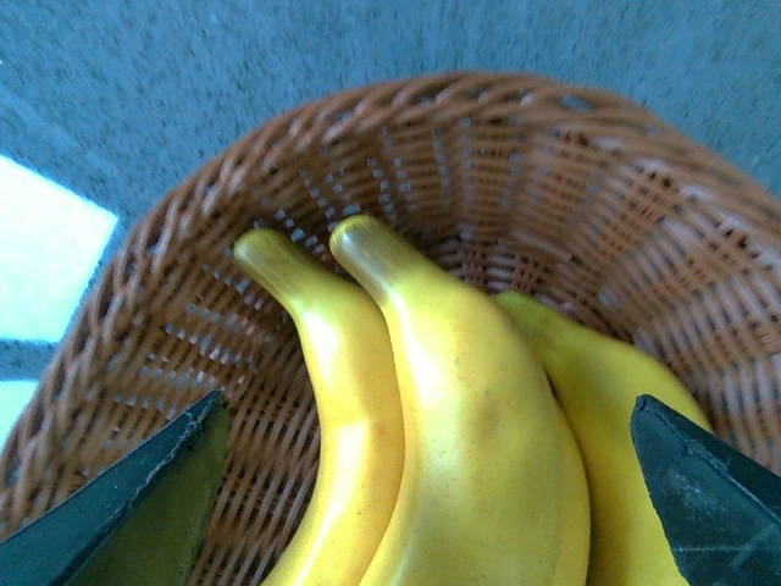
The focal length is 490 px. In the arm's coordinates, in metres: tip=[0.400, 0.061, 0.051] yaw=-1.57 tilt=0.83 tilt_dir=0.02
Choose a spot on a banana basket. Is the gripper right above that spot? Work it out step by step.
Banana basket: pixel (546, 188)
Spot straight below the gripper: (424, 413)
Gap right in the picture ≈ 0.042 m
Gap up in the picture ≈ 0.076 m
Picture right, in the arm's axes = (cos(yaw), sin(yaw)) = (cos(-1.57), sin(-1.57)) = (0.001, -1.000)
Picture up, in the arm's axes = (-sin(yaw), cos(yaw)) = (1.000, 0.001)
Move = gap right · picture right + gap up · picture up = 0.042 · (0.001, -1.000) + 0.076 · (1.000, 0.001) = (0.076, -0.042) m
Goal = tip + move = (0.400, 0.061) + (0.076, -0.042) = (0.476, 0.019) m
Length of the move = √(0.076² + (-0.042)²) = 0.087 m
Lined up (within 0.02 m)? 0.087 ≥ 0.02, so no
